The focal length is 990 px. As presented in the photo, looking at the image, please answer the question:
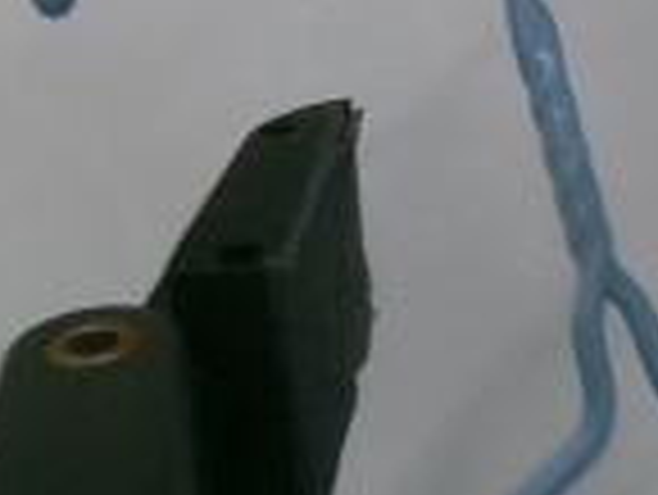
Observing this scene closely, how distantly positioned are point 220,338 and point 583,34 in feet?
0.49

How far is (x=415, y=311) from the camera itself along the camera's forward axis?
0.18 metres

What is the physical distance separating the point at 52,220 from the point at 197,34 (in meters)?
0.05

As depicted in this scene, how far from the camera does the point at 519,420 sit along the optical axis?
166 mm

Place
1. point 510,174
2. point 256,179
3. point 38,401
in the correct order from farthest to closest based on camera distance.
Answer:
point 510,174, point 256,179, point 38,401

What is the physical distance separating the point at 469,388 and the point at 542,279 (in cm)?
2.6

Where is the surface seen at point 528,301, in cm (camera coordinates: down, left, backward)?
(1.0, -3.7, -17.7)

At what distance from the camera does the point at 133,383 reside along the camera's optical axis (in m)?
0.08

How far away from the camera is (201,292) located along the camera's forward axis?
0.09 meters

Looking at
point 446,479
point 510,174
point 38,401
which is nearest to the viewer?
point 38,401

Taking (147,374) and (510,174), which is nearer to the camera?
(147,374)

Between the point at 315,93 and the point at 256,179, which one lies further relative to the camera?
the point at 315,93

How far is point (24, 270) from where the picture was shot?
7.14 inches

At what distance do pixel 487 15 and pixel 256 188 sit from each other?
129mm

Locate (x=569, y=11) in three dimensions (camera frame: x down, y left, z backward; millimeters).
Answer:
(-52, -53, -213)

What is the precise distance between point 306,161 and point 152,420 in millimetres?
37

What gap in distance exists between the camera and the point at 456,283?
17.9 centimetres

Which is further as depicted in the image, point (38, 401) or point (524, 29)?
point (524, 29)

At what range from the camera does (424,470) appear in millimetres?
162

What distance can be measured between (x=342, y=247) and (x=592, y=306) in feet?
0.28

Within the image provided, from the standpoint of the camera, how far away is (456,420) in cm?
16.6

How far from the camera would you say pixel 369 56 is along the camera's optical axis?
0.674 ft

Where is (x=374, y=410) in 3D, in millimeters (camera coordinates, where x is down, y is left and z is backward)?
(28, -8, -167)
